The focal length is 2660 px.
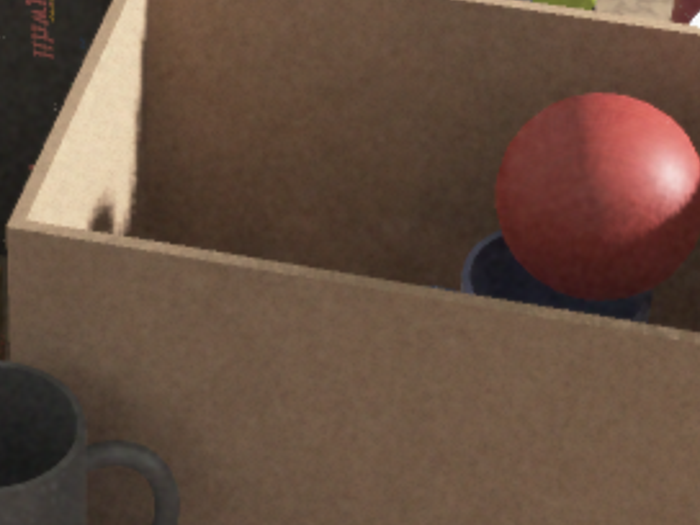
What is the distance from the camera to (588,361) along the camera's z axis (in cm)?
97.2

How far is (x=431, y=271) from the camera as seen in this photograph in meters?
1.212

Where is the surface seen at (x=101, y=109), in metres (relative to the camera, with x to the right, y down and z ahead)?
(-0.102, -0.063, 1.089)

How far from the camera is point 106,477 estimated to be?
1056 millimetres

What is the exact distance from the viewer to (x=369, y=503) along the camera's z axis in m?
1.037

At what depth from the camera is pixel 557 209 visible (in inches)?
41.26

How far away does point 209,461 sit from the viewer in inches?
40.93

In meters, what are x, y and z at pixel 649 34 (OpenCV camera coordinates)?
(0.124, -0.094, 1.111)

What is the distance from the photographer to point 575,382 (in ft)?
3.211

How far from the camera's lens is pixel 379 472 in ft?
3.365

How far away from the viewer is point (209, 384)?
101.4 centimetres

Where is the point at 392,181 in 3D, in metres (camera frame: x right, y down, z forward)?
(0.019, -0.036, 1.184)
